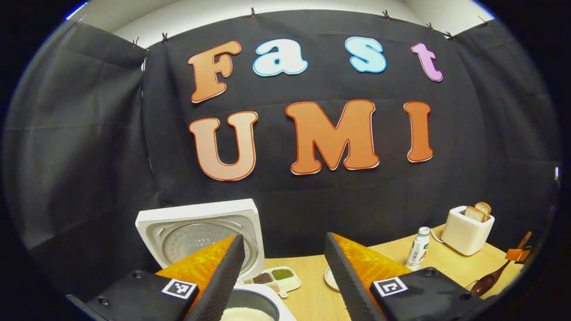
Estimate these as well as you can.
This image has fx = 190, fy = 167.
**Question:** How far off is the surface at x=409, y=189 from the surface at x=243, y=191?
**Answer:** 700 millimeters

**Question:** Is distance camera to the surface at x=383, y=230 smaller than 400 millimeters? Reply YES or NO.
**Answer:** NO

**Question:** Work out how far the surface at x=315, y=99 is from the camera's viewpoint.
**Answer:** 689 millimeters

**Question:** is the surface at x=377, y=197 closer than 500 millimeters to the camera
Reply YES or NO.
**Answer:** NO

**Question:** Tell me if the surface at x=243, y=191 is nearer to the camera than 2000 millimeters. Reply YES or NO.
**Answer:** YES

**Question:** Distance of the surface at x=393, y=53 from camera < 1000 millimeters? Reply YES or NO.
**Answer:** YES

